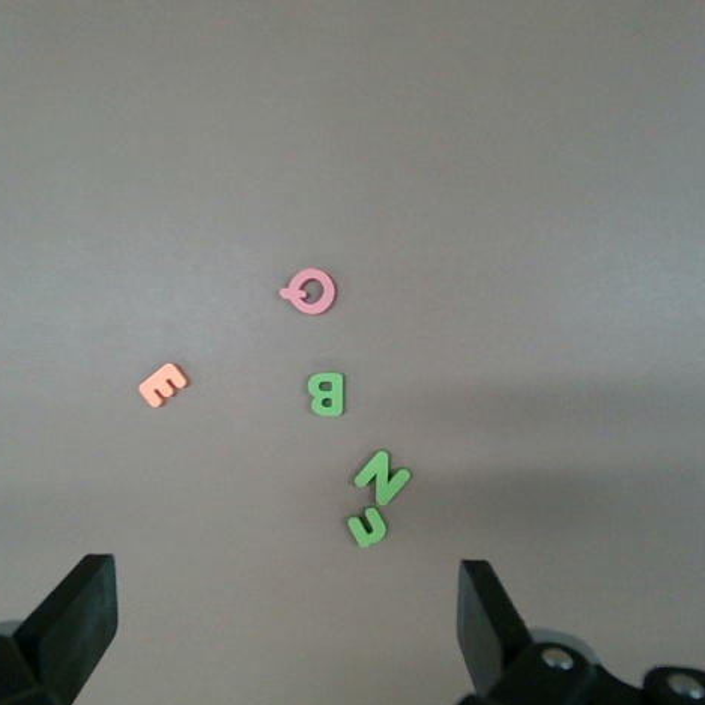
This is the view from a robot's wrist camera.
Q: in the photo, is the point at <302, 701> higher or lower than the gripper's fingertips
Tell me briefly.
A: In the photo, the point at <302, 701> appears lower than the gripper's fingertips.
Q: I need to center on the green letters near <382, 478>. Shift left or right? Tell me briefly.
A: Should be right.
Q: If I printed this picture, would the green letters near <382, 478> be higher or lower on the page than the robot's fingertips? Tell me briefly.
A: In the picture, the green letters near <382, 478> appears higher than the robot's fingertips.
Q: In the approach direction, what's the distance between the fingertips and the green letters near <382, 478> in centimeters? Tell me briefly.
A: 25.6 cm ahead.
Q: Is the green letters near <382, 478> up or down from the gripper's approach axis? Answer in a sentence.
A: It's down in the gripper's frame.
